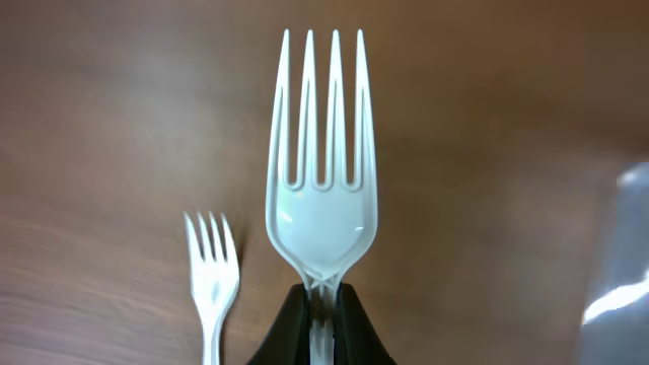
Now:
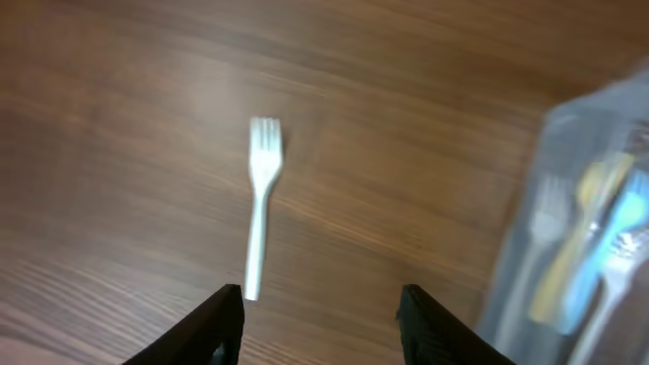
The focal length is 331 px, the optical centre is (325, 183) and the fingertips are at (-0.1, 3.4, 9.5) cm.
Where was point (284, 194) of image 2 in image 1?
[245, 320]
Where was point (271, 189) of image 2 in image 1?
[225, 315]
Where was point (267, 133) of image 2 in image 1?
[208, 238]
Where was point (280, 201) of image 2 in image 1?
[237, 330]
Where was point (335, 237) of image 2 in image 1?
out of view
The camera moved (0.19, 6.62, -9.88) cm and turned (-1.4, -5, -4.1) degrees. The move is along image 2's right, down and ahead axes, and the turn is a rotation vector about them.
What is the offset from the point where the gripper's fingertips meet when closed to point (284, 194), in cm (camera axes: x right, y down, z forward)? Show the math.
Match in image 1: (245, 320)
Lens distortion: small
Corrected for the turn = (245, 320) rotated by (1.4, 5, 4.1) degrees = (267, 303)
Disparity in y = 303 - 194 = 109 px
Pixels from centre = 303 - 183 = 120 px
Depth = (focal length × move down - pixels from centre × move ahead) / disparity = (331 × 6.62 - 120 × (-9.88)) / 109 = (2191.22 - (-1185.6)) / 109 = 3376.82 / 109 = 31.0 cm
Right of the camera = (x - centre x) × depth / focal length = (284 - 325) × 31.0 / 331 = -3.8 cm
Down from the camera = (y - centre y) × depth / focal length = (194 - 183) × 31.0 / 331 = 1.0 cm
From the fingertips = (right, down, depth) - fingertips = (-3.8, 1.0, 31.0) - (-0.1, 3.4, 9.5) = (-3.7, -2.4, 21.5) cm
Would the fingertips close on that exact spot? no
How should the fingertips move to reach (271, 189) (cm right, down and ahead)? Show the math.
Match in image 1: (225, 315)
Lens distortion: small
Corrected for the turn = (225, 315) rotated by (1.4, 5, 4.1) degrees = (248, 297)
Disparity in y = 297 - 189 = 108 px
Pixels from centre = 297 - 183 = 114 px
Depth = (focal length × move down - pixels from centre × move ahead) / disparity = (331 × 6.62 - 114 × (-9.88)) / 108 = (2191.22 - (-1126.32)) / 108 = 3317.54 / 108 = 30.7 cm
Right of the camera = (x - centre x) × depth / focal length = (271 - 325) × 30.7 / 331 = -5.0 cm
Down from the camera = (y - centre y) × depth / focal length = (189 - 183) × 30.7 / 331 = 0.6 cm
From the fingertips = (right, down, depth) - fingertips = (-5.0, 0.6, 30.7) - (-0.1, 3.4, 9.5) = (-4.9, -2.8, 21.2) cm
Would the fingertips close on that exact spot? no
